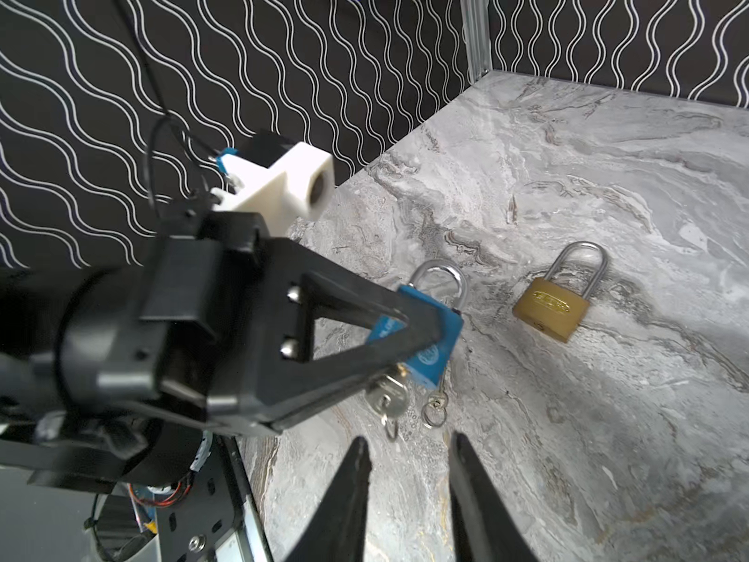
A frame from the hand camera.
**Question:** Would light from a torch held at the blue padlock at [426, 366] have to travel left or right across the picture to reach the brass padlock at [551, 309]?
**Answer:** Right.

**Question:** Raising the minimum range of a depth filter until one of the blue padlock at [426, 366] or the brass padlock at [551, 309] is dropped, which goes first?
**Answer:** The blue padlock.

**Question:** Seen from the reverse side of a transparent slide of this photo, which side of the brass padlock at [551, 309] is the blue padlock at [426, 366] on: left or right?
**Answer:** Right.

